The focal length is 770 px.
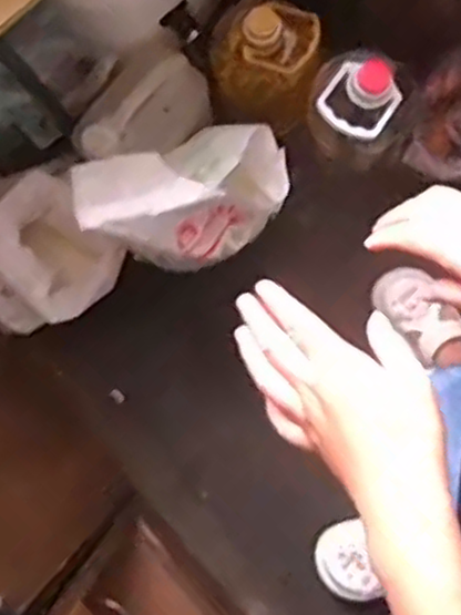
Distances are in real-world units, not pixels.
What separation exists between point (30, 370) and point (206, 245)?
43.9cm

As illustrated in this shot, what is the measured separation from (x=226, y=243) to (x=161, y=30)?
1.056ft

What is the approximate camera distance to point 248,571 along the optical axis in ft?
4.474

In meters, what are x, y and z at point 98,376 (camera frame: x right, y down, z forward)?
(-0.219, 0.108, 1.353)

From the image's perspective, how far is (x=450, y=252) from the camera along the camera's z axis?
19.61 inches

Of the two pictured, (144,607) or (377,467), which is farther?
(144,607)

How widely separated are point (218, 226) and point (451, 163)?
1.330 feet

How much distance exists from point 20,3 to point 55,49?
317 mm

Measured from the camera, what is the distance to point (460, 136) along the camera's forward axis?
122.0cm

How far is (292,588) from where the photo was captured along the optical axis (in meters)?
1.367

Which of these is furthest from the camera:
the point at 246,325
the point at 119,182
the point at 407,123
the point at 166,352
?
the point at 166,352

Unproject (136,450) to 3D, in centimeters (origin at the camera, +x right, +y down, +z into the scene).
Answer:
(-15.2, 23.0, 136.0)

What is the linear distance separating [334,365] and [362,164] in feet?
2.613

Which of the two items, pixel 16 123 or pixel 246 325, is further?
pixel 16 123

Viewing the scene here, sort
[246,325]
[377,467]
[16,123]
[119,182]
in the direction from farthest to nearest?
[16,123] → [119,182] → [246,325] → [377,467]

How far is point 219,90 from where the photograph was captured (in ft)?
3.782

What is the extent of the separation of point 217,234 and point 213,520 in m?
0.542

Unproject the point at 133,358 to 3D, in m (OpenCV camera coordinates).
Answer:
(-0.163, 0.080, 1.366)

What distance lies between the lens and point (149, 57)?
3.608ft

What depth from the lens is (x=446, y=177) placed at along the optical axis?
118.3 cm

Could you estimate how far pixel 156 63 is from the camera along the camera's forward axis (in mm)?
1105

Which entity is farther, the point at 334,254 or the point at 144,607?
the point at 334,254

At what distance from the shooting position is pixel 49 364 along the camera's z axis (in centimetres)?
134.9
